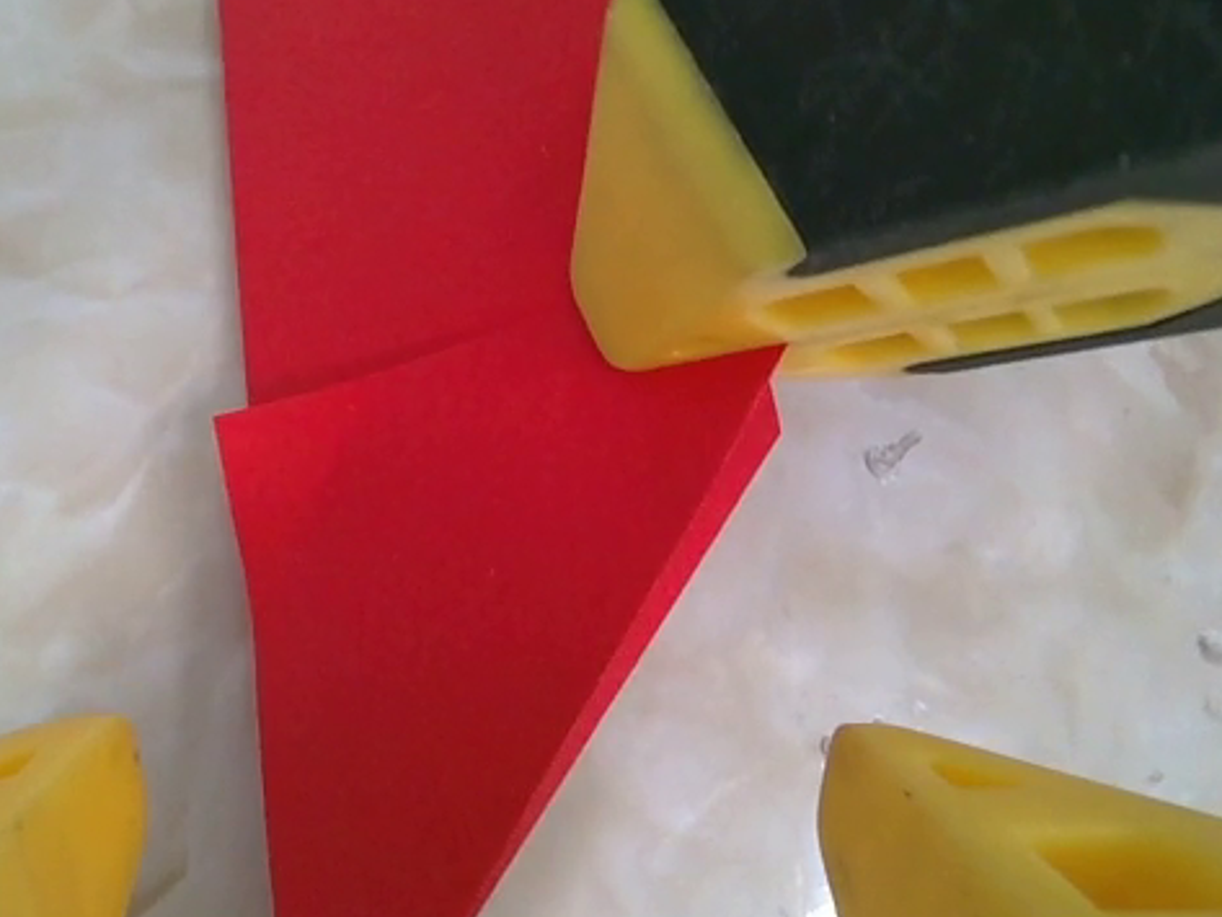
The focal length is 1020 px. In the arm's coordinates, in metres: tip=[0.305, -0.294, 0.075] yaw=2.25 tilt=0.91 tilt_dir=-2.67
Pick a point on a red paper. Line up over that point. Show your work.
Red paper: pixel (450, 412)
Spot straight below the gripper: (415, 793)
Offset right in the image ≈ 0.002 m
Offset up in the image ≈ 0.047 m
Image right, in the arm's axes = (cos(yaw), sin(yaw)) = (cos(2.25), sin(2.25)) = (-0.628, 0.778)
Image up, in the arm's axes = (-sin(yaw), cos(yaw)) = (-0.778, -0.628)
Move = offset right * image right + offset up * image up = 0.002 * (-0.628, 0.778) + 0.047 * (-0.778, -0.628) = (-0.038, -0.028) m
Target = tip + move = (0.305, -0.294) + (-0.038, -0.028) = (0.267, -0.322) m
Distance to move = sqrt((-0.038)^2 + (-0.028)^2) = 0.047 m
Lined up before the move (within 0.02 m)? 0.047 >= 0.02, so no
